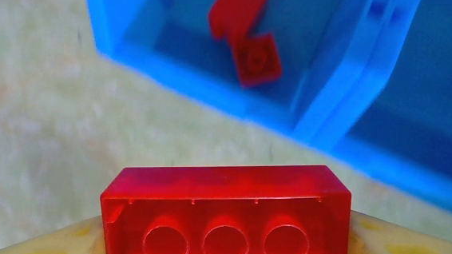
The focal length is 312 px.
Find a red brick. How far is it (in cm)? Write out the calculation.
Location: (225, 234)
Edges: (104, 232), (347, 232)
Size in pixels = 347 − 104 = 243 px
Physical size ≈ 6.0 cm
Depth = focal length × physical size ÷ size in pixels = 312 × 6.0 ÷ 243 = 7.7 cm
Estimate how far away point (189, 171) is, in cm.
9.4
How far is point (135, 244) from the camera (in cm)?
8.3
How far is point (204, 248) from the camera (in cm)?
7.9
